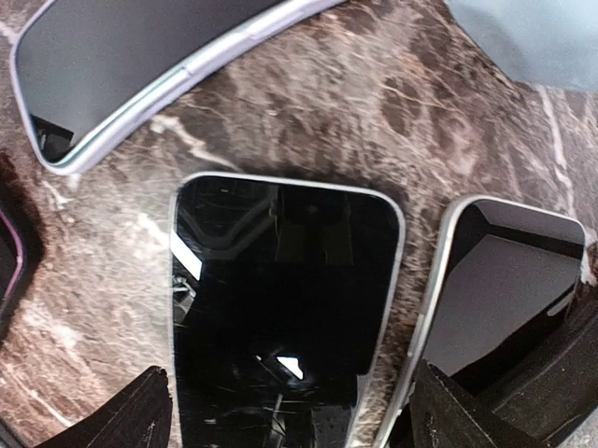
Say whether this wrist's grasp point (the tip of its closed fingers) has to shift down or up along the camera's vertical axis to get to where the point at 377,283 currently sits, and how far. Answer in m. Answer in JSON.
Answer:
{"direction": "up", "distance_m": 0.033}

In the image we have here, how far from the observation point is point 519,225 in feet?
0.302

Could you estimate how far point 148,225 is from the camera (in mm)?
105

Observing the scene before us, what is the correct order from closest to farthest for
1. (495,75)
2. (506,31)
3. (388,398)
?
(506,31)
(495,75)
(388,398)

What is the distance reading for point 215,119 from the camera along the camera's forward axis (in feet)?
0.324

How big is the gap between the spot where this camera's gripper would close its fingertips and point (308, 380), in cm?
1.7

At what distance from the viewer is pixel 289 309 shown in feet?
0.341

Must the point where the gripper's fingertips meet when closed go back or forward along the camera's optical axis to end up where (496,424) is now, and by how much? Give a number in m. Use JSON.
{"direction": "back", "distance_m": 0.039}

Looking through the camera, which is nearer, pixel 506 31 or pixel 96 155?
pixel 506 31

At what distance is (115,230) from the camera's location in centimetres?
10.6

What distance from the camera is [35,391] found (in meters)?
0.124

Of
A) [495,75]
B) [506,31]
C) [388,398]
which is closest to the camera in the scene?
[506,31]

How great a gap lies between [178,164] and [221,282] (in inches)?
1.64

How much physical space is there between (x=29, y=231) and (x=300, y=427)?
0.456ft

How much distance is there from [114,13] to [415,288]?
142mm

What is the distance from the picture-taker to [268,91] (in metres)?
0.097

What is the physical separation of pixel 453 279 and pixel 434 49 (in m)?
0.079

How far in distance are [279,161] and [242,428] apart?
4.23 inches

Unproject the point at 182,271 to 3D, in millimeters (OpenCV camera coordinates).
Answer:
(-37, 16, 104)

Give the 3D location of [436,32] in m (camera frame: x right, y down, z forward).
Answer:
(0.051, -0.067, 0.090)

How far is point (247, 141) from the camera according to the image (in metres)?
0.099

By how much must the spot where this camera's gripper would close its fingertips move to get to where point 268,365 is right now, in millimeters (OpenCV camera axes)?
(-8, -1, 14)

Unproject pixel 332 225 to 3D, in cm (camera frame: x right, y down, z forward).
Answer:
(1.3, 0.0, 9.9)

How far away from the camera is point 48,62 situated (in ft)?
0.281

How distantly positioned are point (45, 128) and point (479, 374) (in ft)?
0.617

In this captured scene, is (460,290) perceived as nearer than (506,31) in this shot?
No

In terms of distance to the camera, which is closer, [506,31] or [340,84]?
[506,31]
